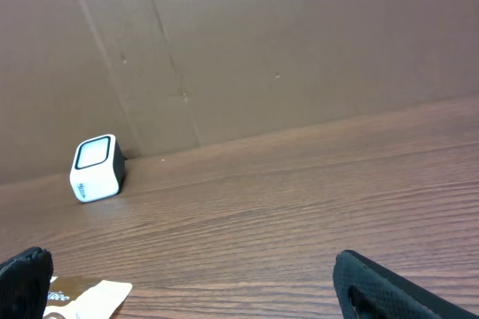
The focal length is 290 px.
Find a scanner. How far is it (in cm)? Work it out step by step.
Position in the image: (98, 168)
Edges: (69, 177), (125, 160)
Span in pixels = sqrt((125 - 69)^2 + (177 - 160)^2) = 59 px
Actual span ≈ 12.1 cm
Depth = focal length * actual span / span in pixels = 290 * 12.1 / 59 = 59.5 cm
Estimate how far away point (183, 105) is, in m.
0.63
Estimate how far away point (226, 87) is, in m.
0.59
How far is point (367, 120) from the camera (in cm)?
54.6
